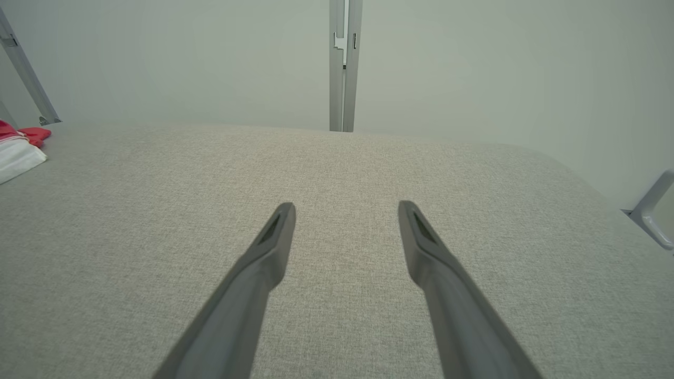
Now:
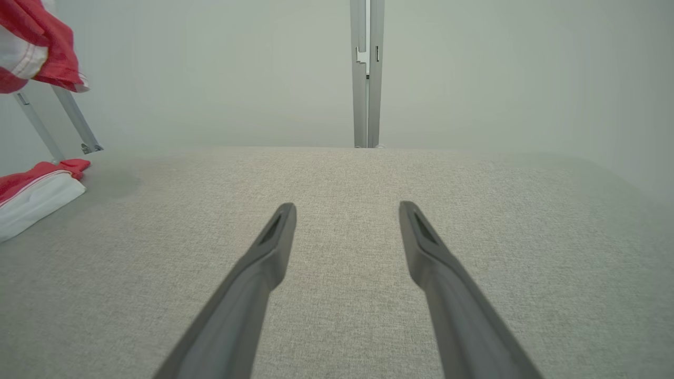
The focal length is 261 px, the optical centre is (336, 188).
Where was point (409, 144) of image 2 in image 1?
[382, 133]
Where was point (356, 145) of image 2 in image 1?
[331, 128]
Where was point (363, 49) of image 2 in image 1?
[341, 35]
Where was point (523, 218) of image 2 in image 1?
[475, 196]
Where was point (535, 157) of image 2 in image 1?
[492, 146]
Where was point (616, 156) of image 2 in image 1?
[568, 152]
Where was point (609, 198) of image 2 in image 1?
[552, 184]
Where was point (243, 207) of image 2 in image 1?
[213, 178]
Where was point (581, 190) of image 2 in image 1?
[529, 176]
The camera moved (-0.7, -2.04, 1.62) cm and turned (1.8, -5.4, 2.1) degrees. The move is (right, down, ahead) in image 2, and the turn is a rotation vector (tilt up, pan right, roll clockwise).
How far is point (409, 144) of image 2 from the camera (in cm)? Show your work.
Same point in image 1: (382, 133)
Lens distortion: small
Without the rotation = (382, 133) rotated by (-1.8, 5.4, -2.1) degrees = (406, 138)
Disparity in y = 138 - 144 = -6 px, too small to triangulate
Depth by eye ≈ 77.0 cm
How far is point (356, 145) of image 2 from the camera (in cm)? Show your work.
Same point in image 1: (331, 128)
Lens distortion: small
Without the rotation = (331, 128) rotated by (-1.8, 5.4, -2.1) degrees = (354, 136)
Disparity in y = 136 - 145 = -9 px, too small to triangulate
Depth by eye ≈ 79.7 cm
